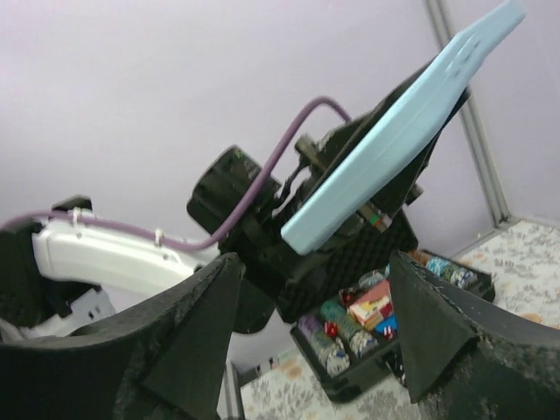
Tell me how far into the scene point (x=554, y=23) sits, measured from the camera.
About 56.2 cm from the camera.
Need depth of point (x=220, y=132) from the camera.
About 75.3 cm.
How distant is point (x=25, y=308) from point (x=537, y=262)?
It's about 77.4 cm.
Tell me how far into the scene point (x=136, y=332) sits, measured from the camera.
Looks like 7.5 cm.
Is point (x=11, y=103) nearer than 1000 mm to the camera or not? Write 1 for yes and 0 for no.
1
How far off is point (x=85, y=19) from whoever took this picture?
I'd estimate 68.2 cm.
